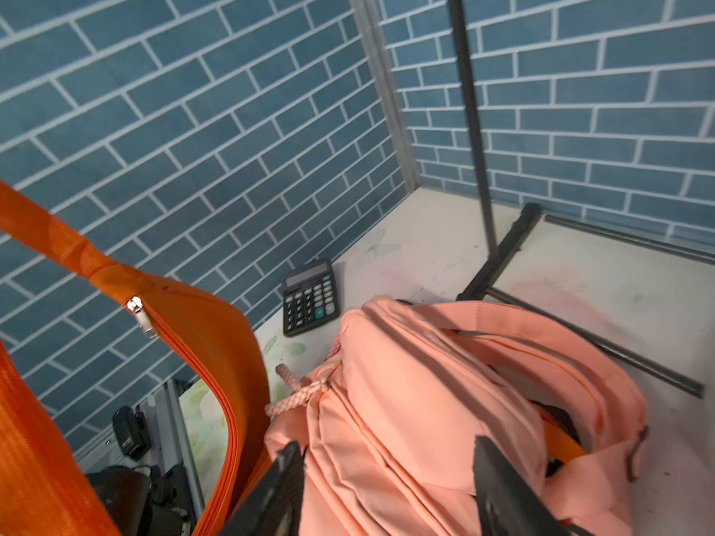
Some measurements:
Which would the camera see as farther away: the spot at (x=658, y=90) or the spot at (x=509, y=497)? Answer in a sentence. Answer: The spot at (x=658, y=90) is the more distant one.
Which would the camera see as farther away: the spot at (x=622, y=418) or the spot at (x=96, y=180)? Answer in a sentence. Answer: The spot at (x=96, y=180) is the more distant one.
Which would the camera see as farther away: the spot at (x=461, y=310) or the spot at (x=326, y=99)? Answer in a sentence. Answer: The spot at (x=326, y=99) is the more distant one.
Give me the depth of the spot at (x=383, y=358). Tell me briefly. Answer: Depth: 29.3 cm.
